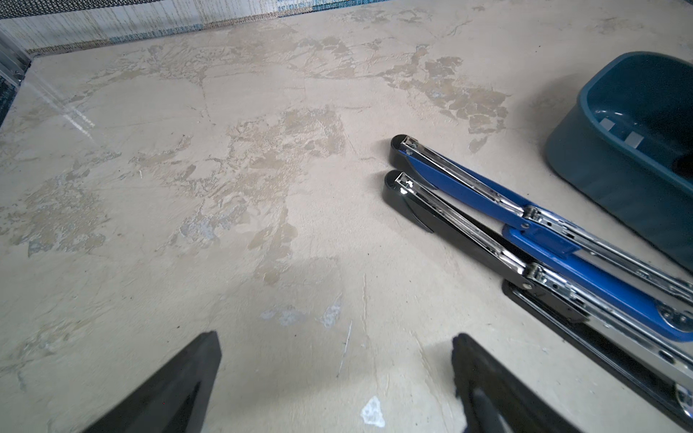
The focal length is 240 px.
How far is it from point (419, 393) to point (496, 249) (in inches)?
4.95

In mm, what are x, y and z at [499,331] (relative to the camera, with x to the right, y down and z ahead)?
(139, 96, 202)

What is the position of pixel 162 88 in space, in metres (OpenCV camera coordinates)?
(-0.240, -0.158, 0.343)

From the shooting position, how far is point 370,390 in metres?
0.185

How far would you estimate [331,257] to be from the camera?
231mm

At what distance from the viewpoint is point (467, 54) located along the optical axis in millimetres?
370

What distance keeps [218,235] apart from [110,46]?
1.306 ft

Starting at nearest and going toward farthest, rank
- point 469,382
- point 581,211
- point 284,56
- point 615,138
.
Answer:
point 469,382 → point 615,138 → point 581,211 → point 284,56

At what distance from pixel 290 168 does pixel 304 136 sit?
0.048 metres

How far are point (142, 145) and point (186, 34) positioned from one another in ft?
0.743

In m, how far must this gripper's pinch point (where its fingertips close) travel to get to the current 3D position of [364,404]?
0.125

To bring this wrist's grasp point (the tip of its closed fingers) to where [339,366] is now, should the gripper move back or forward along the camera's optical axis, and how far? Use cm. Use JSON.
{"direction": "forward", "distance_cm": 9.8}

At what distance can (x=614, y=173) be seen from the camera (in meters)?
0.228

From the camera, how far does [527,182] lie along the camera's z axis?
26.7 cm

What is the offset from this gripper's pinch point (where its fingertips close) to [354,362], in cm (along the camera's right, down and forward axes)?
(1.8, 6.4, 9.9)

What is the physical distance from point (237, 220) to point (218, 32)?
1.112 ft

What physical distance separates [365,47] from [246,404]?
438 millimetres

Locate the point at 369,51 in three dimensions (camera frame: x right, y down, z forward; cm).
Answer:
(5.6, -22.7, 37.6)

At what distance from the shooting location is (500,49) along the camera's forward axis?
374mm

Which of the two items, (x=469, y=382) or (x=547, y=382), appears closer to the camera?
(x=469, y=382)

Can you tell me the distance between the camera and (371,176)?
0.892ft

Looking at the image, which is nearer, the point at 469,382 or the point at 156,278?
the point at 469,382

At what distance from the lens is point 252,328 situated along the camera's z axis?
0.673ft

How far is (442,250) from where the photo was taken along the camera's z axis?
23.4 cm

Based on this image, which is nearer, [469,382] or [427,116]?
[469,382]

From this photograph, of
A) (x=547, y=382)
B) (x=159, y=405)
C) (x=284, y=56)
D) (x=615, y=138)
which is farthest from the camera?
(x=284, y=56)

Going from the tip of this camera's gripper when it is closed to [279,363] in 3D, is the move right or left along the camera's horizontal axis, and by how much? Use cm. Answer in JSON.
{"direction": "left", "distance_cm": 4.2}
